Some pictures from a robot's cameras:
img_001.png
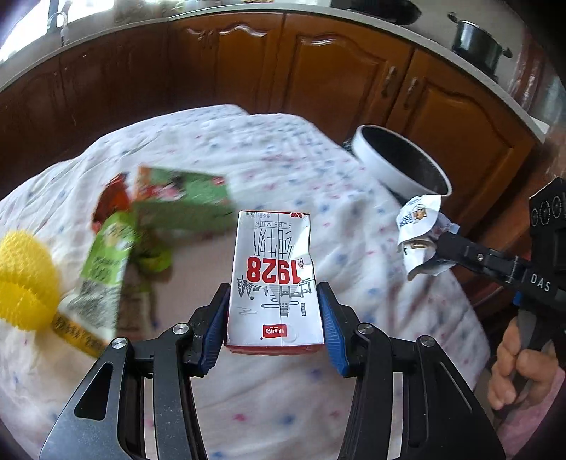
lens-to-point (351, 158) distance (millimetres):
296
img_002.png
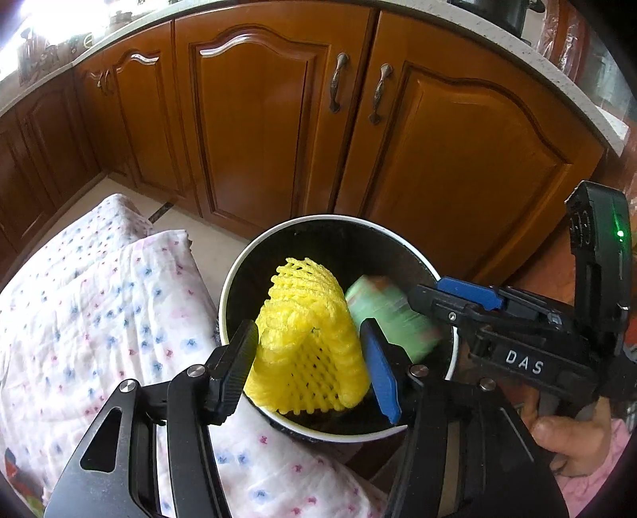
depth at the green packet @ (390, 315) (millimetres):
163
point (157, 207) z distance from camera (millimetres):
927
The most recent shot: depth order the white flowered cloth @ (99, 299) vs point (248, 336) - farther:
white flowered cloth @ (99, 299)
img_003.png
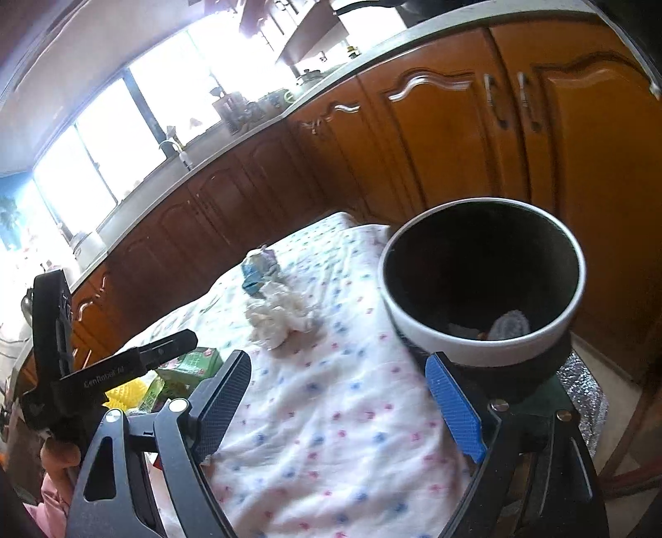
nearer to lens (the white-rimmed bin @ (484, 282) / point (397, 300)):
point (397, 300)
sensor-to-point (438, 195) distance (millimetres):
680
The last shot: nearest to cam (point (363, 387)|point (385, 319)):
point (363, 387)
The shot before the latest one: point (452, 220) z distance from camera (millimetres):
423
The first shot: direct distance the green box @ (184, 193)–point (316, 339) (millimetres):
137
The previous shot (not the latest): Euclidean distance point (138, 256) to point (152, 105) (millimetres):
615
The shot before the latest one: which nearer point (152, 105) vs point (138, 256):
point (138, 256)
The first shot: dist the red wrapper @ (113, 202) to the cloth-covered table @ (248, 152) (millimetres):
180
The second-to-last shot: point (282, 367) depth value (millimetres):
115
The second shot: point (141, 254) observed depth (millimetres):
217
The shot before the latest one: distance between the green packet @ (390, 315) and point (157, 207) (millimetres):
1086
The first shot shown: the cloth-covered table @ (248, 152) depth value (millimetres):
274
